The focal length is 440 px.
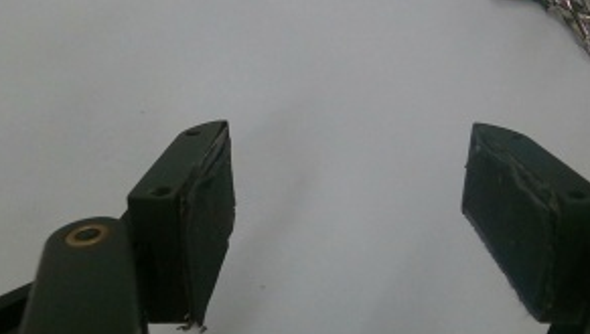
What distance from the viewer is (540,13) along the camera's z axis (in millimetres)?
243

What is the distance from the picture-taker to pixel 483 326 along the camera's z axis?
0.556 ft

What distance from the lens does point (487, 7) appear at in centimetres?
23.5

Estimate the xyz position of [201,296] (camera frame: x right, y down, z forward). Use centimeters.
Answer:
(-1.7, 2.4, 8.3)

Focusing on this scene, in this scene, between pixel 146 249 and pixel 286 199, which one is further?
pixel 286 199

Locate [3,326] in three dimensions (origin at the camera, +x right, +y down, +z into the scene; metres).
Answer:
(-0.043, 0.024, 0.067)

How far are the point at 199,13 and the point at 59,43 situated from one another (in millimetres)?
56

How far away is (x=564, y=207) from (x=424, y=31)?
0.164 m

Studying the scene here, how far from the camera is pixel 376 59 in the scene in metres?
0.204

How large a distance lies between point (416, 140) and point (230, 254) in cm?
9.5

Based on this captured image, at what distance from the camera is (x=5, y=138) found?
15.6 centimetres

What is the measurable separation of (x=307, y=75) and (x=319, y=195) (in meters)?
0.055

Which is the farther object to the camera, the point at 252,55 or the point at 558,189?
the point at 252,55

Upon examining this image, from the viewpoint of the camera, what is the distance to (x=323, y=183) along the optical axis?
0.578 feet

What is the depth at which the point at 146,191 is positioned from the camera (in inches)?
2.98

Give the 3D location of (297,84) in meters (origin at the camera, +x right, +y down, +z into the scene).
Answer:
(0.001, -0.036, 0.190)

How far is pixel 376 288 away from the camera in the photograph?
16.6 centimetres

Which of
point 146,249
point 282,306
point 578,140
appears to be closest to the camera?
point 146,249

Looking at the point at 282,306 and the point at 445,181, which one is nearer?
the point at 282,306

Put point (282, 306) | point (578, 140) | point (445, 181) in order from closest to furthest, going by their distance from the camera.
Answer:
1. point (282, 306)
2. point (445, 181)
3. point (578, 140)

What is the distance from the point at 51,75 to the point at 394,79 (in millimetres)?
142

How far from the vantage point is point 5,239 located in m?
0.145

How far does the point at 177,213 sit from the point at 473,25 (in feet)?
0.686
